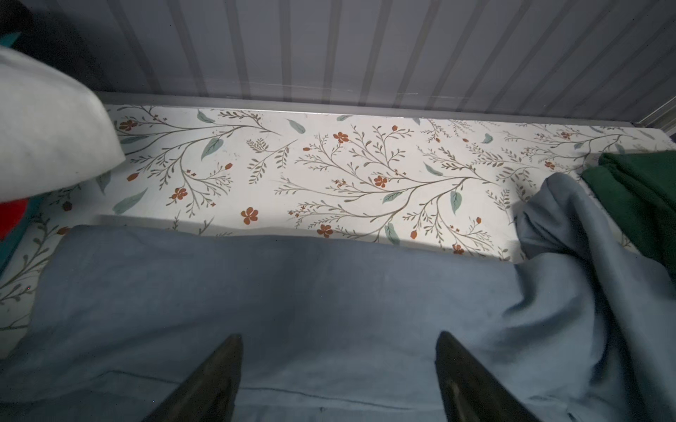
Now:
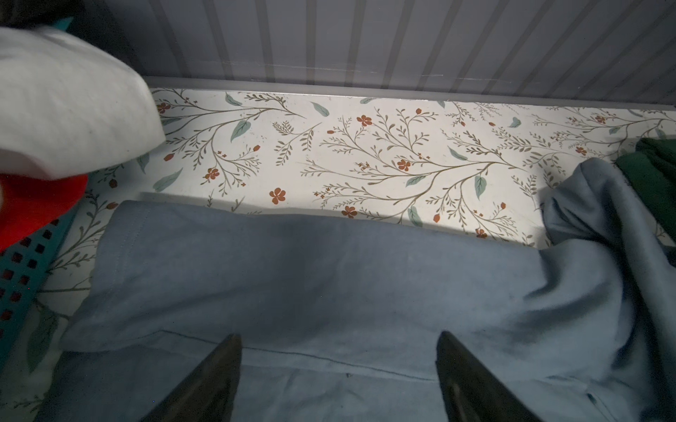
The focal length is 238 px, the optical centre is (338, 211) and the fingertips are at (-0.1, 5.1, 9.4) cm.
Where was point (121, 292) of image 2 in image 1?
[65, 329]
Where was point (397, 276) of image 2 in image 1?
[374, 297]
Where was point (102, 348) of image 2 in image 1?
[38, 396]
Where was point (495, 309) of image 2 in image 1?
[474, 328]
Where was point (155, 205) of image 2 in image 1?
[111, 230]
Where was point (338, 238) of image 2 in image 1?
[312, 259]
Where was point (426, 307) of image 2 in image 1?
[404, 329]
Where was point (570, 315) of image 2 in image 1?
[546, 331]
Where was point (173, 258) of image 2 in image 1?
[129, 288]
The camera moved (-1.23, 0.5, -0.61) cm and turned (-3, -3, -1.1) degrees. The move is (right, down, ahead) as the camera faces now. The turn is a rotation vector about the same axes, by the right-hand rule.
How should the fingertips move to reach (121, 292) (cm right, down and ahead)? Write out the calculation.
Same point in image 1: (65, 329)
Lens distortion: small
Without the rotation = (65, 329) rotated by (3, 3, 1.1) degrees = (96, 303)
Disparity in x = 96 − 121 = -25 px
Pixels from centre = 96 − 338 = -242 px
Depth = (focal length × move right − pixels from centre × move ahead) ÷ disparity = (238 × (-1.23) − (-242) × (-0.61)) ÷ (-25) = (-292.74 − 147.62) ÷ (-25) = -440.36 ÷ (-25) = 17.6 cm
Right of the camera ≈ -16.1 cm
Down from the camera ≈ 5.6 cm
Offset = (right, down, depth) − fingertips = (-16.1, 5.6, 17.6) − (-0.1, 5.1, 9.4) = (-16.0, 0.5, 8.2) cm
Between the fingers? no
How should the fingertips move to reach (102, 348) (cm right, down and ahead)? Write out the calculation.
Same point in image 1: (38, 396)
Lens distortion: small
Without the rotation = (38, 396) rotated by (3, 3, 1.1) degrees = (75, 362)
Disparity in x = 75 − 102 = -27 px
Pixels from centre = 75 − 338 = -263 px
Depth = (focal length × move right − pixels from centre × move ahead) ÷ disparity = (238 × (-1.23) − (-263) × (-0.61)) ÷ (-27) = (-292.74 − 160.43) ÷ (-27) = -453.17 ÷ (-27) = 16.8 cm
Right of the camera ≈ -16.7 cm
Down from the camera ≈ 9.1 cm
Offset = (right, down, depth) − fingertips = (-16.7, 9.1, 16.8) − (-0.1, 5.1, 9.4) = (-16.6, 4.0, 7.4) cm
Between the fingers? no
